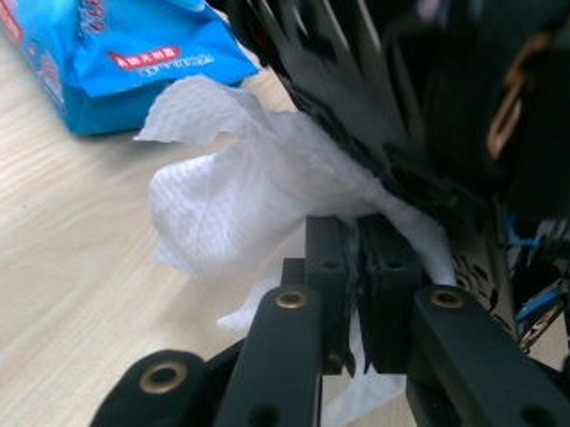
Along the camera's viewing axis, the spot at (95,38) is 21.9 cm out.
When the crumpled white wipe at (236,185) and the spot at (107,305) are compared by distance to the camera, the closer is the crumpled white wipe at (236,185).
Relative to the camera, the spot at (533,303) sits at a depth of 9.1 cm.
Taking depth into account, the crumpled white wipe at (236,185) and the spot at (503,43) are 10.0 cm apart.
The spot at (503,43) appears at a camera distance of 3.4 cm.
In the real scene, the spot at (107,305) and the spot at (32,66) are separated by 15.7 cm, point to point.
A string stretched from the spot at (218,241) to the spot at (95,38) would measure 16.1 cm.
